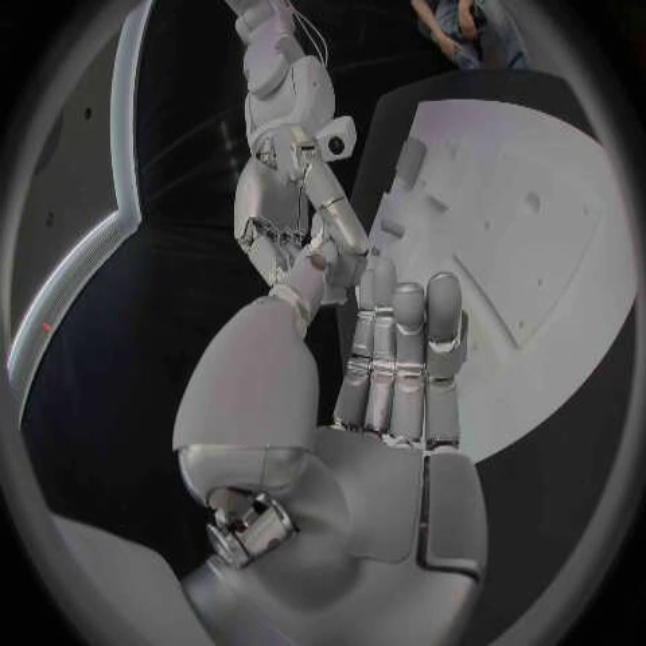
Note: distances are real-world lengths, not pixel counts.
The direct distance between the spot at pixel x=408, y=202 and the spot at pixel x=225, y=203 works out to 61 inches.
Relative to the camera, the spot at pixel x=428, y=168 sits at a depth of 8 inches.
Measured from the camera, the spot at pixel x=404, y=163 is 9 inches away.
